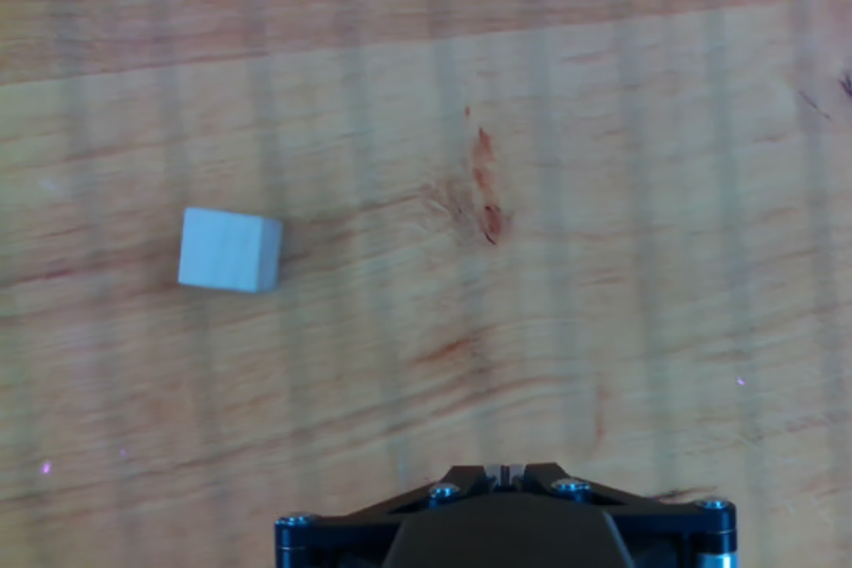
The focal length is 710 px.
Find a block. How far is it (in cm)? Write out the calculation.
Location: (229, 261)
Edges: (225, 290), (234, 213)
Apparent span = √((234 − 225)² + (290 − 213)²) = 78 px
Real span ≈ 3.1 cm
Depth = focal length × real span / apparent span = 710 × 3.1 / 78 = 28.2 cm
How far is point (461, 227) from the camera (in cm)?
31.8
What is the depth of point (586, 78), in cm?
31.9
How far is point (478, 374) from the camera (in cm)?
32.1
